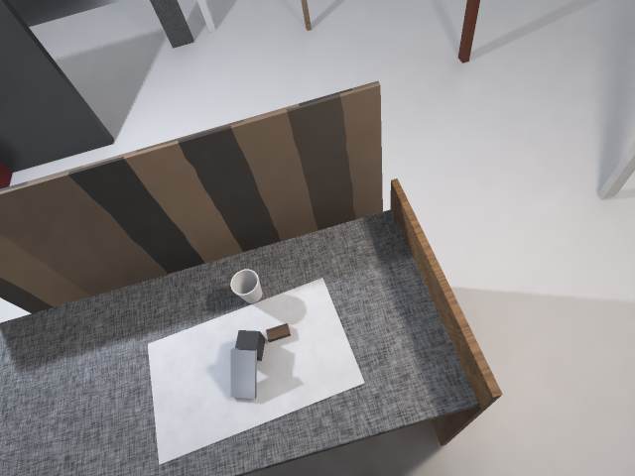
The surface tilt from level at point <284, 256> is 0°.
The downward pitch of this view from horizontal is 56°.
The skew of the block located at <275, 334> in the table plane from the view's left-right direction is 15°.
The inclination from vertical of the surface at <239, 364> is 57°.
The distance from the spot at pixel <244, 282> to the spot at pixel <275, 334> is 18 centimeters.
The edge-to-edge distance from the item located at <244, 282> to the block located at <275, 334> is 10 centimeters.
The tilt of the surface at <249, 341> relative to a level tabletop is 0°.
